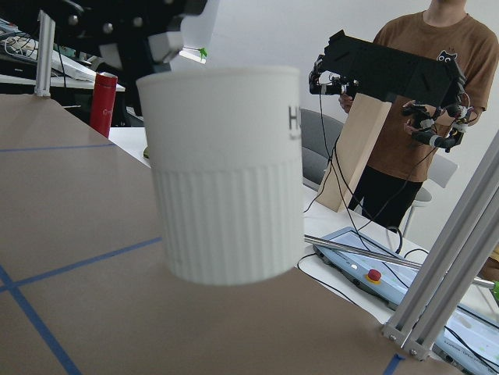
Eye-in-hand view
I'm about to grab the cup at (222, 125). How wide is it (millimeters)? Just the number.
75

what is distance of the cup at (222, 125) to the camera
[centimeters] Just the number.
15.7

